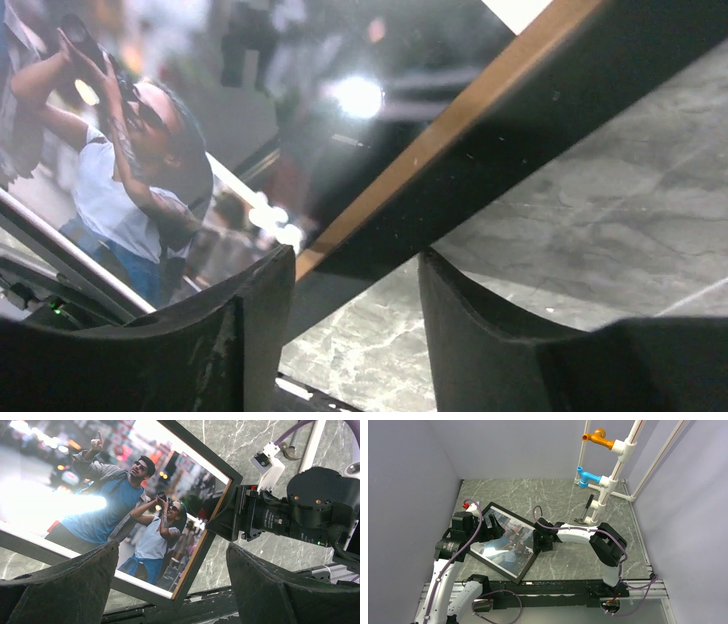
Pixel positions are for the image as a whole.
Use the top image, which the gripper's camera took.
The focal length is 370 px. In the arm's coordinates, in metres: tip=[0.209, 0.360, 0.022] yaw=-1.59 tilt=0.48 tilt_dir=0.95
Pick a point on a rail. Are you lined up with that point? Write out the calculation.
Rail: pixel (515, 146)
Spot straight below the gripper: (356, 251)
Gap right in the image ≈ 0.050 m
Gap up in the image ≈ 0.056 m
Image right, in the arm's axes = (cos(yaw), sin(yaw)) = (cos(-1.59), sin(-1.59)) = (-0.019, -1.000)
Image up, in the arm's axes = (-sin(yaw), cos(yaw)) = (1.000, -0.019)
Move = gap right × image right + gap up × image up = 0.050 × (-0.019, -1.000) + 0.056 × (1.000, -0.019) = (0.055, -0.051) m
New position = tip + move = (0.209, 0.360) + (0.055, -0.051) = (0.264, 0.309) m
Length of the move = √(0.055² + (-0.051)²) = 0.075 m
Lined up (within 0.02 m)? 0.075 ≥ 0.02, so no
